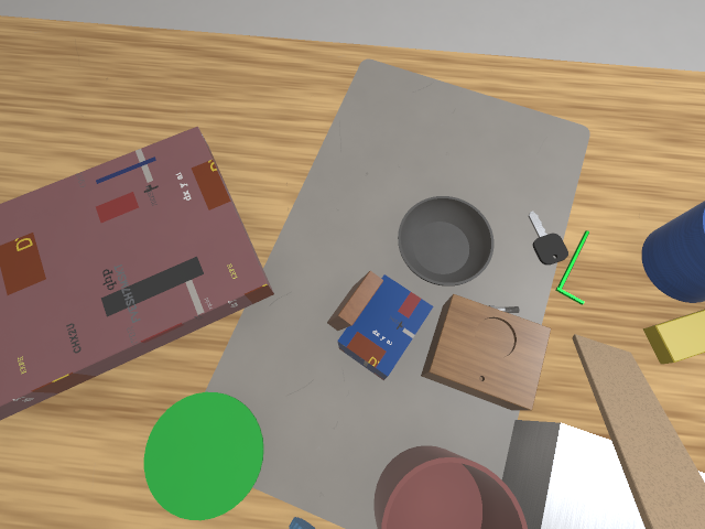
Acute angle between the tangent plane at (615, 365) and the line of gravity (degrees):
44
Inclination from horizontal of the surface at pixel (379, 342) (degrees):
0
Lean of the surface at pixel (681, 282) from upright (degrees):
0
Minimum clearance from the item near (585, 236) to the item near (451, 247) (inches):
3
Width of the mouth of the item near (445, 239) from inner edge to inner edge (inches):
3
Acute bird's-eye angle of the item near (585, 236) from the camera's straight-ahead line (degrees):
32
